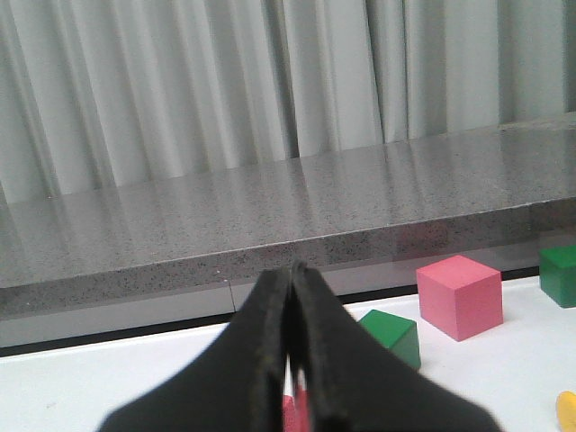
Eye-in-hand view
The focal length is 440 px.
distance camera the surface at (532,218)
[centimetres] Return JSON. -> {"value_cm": 52.5}
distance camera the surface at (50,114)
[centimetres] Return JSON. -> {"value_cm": 110.7}
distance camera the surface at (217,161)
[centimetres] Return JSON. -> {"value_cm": 117.1}
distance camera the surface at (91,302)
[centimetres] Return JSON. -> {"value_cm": 55.7}
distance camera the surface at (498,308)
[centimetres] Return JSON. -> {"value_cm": 46.0}
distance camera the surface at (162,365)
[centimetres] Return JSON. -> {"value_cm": 49.6}
